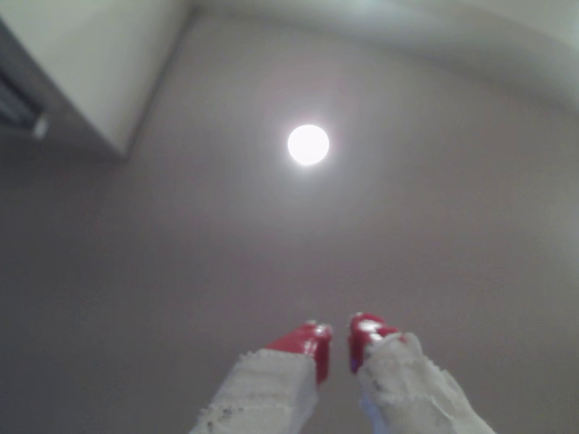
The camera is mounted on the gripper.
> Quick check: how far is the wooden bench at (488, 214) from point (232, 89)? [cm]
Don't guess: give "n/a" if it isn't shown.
n/a
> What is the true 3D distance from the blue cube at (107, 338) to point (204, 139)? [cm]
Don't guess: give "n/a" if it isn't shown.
n/a
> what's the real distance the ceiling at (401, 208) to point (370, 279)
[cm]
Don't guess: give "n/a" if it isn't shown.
17.5
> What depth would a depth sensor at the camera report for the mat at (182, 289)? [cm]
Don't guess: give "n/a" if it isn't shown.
n/a
